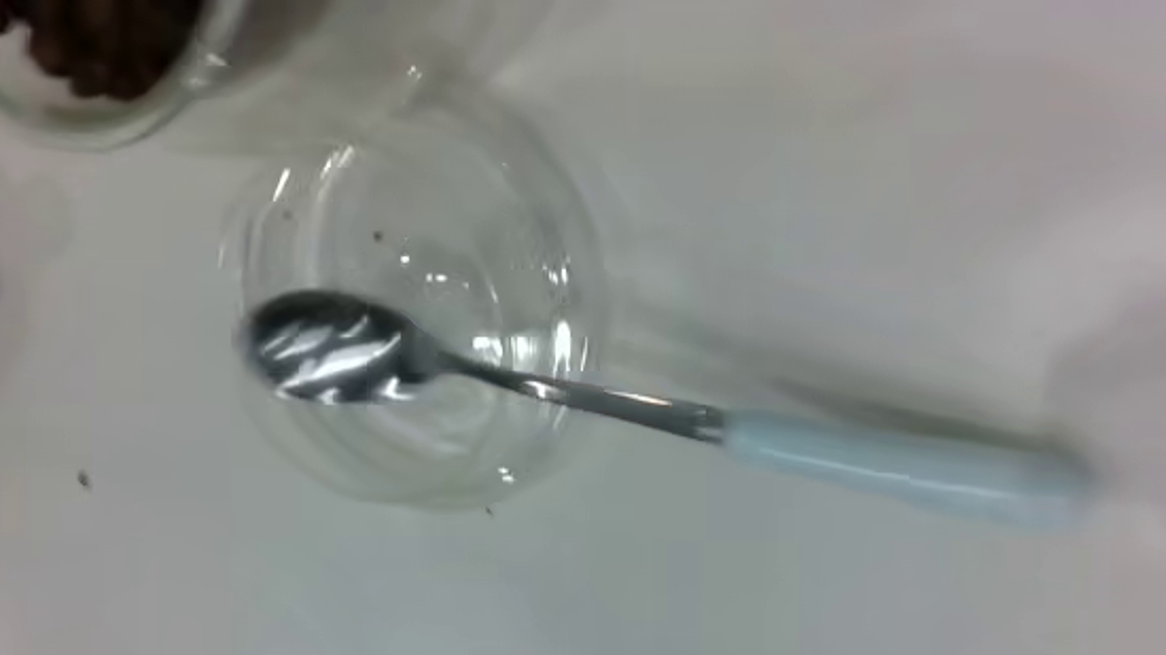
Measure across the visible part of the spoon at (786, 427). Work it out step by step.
True size ~ 16.8 cm
Endpoints: (240, 332), (1090, 480)
Size in pixels = sqrt((1090 - 240)**2 + (480 - 332)**2) = 863 px
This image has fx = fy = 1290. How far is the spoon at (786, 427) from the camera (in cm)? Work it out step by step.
Distance from the camera = focal length * true size / size in pixels = 1290 * 16.8 / 863 = 25.1 cm
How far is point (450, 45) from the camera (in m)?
0.26
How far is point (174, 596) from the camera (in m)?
0.37
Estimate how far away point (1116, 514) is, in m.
0.22
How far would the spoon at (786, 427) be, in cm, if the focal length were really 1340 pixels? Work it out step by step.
Distance from the camera = focal length * true size / size in pixels = 1340 * 16.8 / 863 = 26.1 cm
